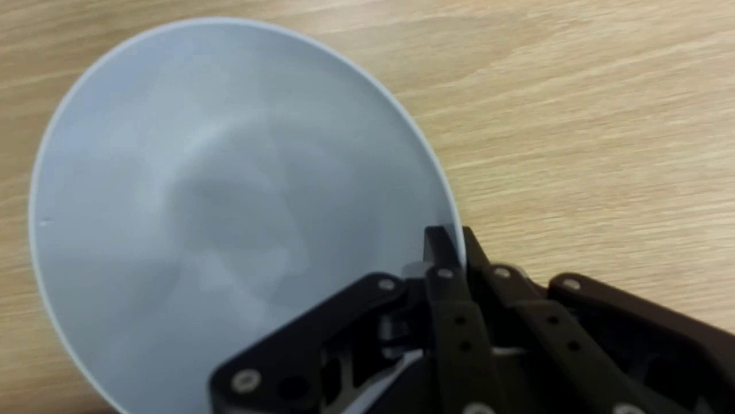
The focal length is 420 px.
Do you have the bowl in sight? True or false? True.
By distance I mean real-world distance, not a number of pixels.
Can you estimate how far pixel (464, 260) is from pixel (60, 234)? Roughly is fine. Approx. 0.15 m.
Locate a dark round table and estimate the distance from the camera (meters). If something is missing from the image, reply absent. absent
